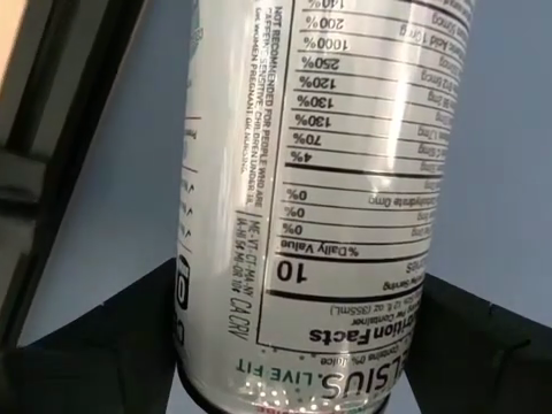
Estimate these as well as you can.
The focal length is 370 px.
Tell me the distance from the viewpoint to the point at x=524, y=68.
About 4.5 inches
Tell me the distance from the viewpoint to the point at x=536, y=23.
About 4.4 inches
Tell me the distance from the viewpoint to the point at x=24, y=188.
About 3.9 inches
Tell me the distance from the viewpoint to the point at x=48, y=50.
About 3.8 inches
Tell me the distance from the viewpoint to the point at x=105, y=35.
About 4.0 inches
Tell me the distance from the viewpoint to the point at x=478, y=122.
About 4.6 inches
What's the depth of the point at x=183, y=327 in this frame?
About 3.1 inches
